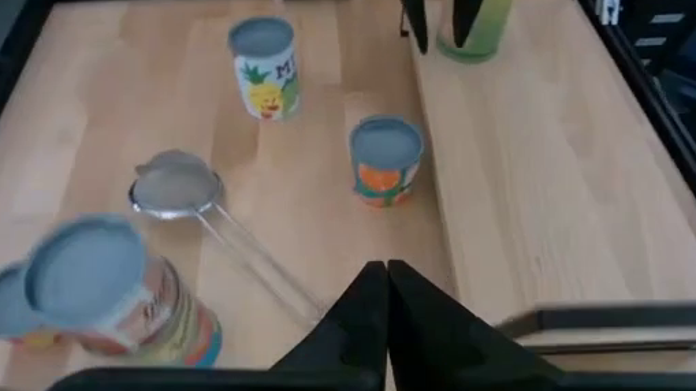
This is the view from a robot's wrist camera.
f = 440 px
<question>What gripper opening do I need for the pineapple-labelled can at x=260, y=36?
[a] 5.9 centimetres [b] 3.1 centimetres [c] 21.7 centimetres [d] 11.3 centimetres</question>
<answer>a</answer>
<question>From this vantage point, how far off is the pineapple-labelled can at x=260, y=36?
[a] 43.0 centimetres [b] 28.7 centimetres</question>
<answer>a</answer>
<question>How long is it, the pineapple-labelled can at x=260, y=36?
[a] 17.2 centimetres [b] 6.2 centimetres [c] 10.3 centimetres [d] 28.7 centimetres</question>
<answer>c</answer>
